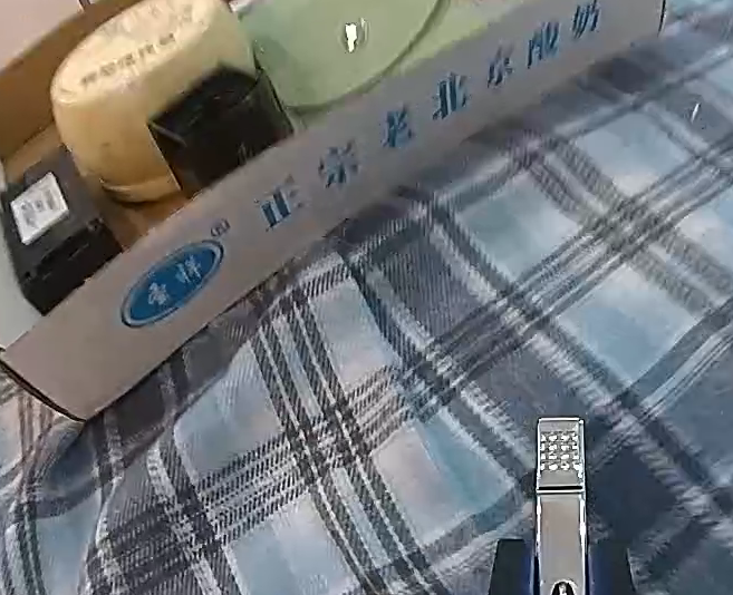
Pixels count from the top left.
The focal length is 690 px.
What's the camera's distance to pixel 577,264, in cm? 16.6 cm.
quick check: the nail clipper near 559,534 or pixel 392,189 closer to cam? The nail clipper near 559,534.
Is the distance from the camera to pixel 476,47 smaller than the distance from the camera to pixel 634,391? Answer yes or no. No.
Please tell me the depth of pixel 363,135 as seen from the camera. Use cm. 17.7 cm.
